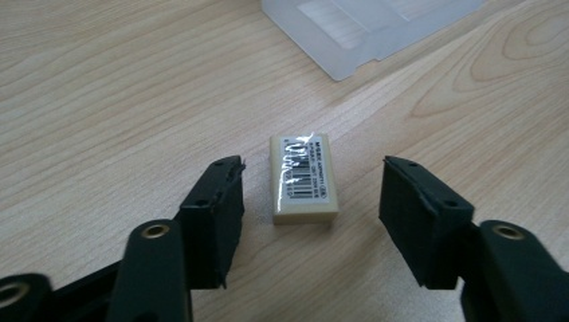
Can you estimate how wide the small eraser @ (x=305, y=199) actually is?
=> 2.2 cm.
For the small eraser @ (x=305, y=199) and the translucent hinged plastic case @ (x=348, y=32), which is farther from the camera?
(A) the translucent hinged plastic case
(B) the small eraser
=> (A)
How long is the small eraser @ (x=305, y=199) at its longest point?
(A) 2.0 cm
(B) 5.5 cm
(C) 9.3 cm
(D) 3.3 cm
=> (D)
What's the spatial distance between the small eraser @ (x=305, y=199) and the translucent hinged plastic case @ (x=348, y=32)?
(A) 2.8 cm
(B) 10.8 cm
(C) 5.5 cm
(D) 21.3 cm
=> (B)
